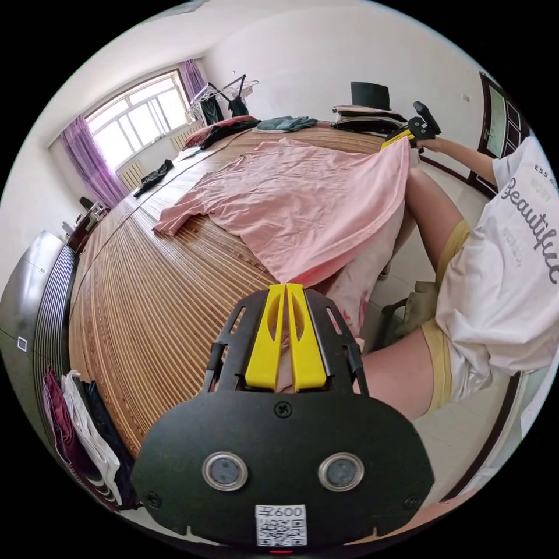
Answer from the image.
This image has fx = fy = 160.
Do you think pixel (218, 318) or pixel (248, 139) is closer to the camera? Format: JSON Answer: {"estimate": "pixel (218, 318)"}
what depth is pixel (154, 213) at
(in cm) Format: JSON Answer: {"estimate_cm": 64.2}
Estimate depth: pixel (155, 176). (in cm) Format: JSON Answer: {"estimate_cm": 97.0}
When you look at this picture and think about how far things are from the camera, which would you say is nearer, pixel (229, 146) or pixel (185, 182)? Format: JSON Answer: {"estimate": "pixel (185, 182)"}
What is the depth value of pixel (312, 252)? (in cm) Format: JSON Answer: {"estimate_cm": 34.9}
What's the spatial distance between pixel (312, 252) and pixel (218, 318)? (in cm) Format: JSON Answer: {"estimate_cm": 24.3}
